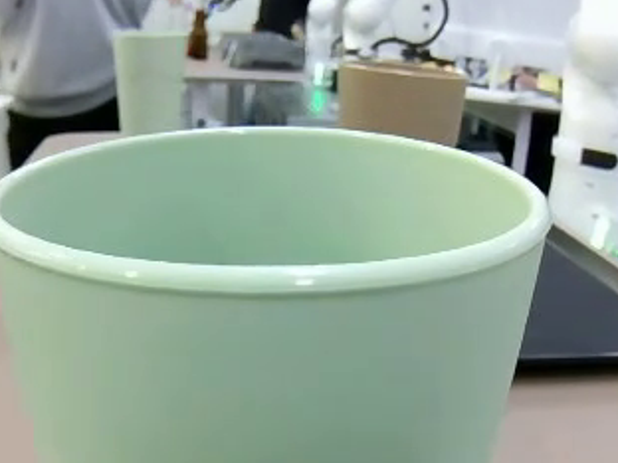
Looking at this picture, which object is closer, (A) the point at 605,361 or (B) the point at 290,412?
(B) the point at 290,412

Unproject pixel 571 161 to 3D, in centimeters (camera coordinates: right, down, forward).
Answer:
(37.2, -10.7, 98.1)

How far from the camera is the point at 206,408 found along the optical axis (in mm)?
69

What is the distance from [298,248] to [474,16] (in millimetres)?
2475

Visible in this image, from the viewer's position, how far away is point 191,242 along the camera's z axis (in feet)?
0.431

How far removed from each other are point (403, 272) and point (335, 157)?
0.065 metres

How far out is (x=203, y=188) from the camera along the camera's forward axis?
130 millimetres

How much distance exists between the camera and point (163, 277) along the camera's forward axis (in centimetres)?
6.5

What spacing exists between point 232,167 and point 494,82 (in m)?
2.501

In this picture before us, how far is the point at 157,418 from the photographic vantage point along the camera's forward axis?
70 mm

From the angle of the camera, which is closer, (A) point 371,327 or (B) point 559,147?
(A) point 371,327

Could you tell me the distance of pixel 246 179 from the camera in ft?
0.434

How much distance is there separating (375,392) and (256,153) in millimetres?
70

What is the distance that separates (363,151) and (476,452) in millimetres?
60

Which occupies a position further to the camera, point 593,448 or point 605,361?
point 605,361

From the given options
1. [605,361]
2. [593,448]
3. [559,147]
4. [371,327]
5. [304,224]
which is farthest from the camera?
[559,147]

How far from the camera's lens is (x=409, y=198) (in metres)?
0.125

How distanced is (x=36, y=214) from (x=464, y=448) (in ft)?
0.230

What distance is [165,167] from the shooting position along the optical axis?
0.126 meters

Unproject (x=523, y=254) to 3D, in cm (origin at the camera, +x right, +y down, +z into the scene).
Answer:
(2.4, 0.2, 7.8)

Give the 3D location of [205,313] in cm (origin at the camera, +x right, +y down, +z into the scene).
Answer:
(-0.9, 0.7, 6.5)

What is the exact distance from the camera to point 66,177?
11.2 centimetres

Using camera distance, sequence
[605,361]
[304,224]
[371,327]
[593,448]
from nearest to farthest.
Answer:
[371,327] → [304,224] → [593,448] → [605,361]
